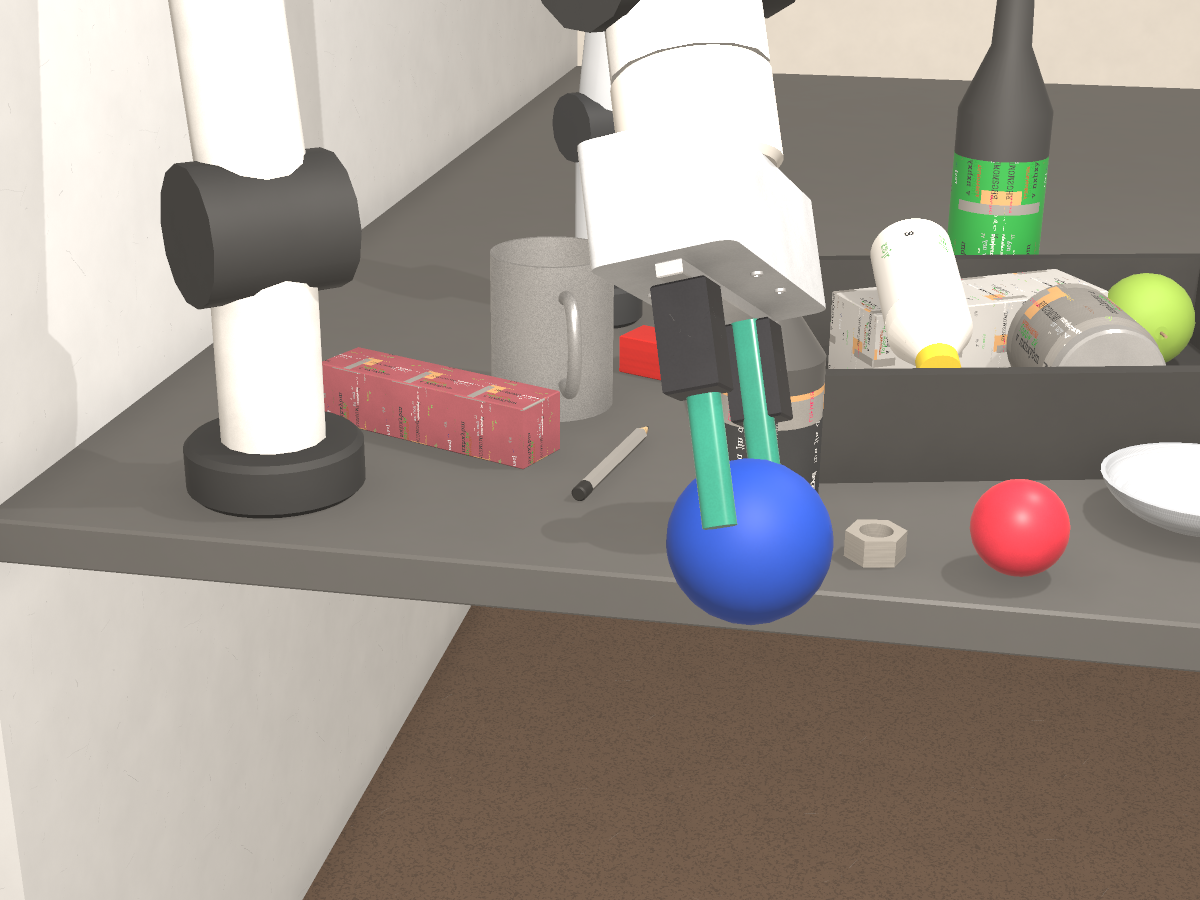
Could you work out the distance between the mug located at x=553, y=322 and the nut located at x=875, y=543? Roughly is fine. 0.32 m
Where along the depth axis is the nut located at x=875, y=543, counting from the camera? Roughly is fine. 1.00 m
how far away is the ball located at x=1020, y=527 from the camera in this shot
Roughly is fine. 0.96 m
In this photo, does the box located at x=443, y=406 lie less than 0.7 m from the point the shot was taken from? no
Estimate the true distance between the box located at x=443, y=406 and the ball located at x=1020, y=527. Roughly is fine. 0.41 m
Which object lies further away from the lens, the mug located at x=553, y=322 or the spot at pixel x=796, y=235? the mug located at x=553, y=322
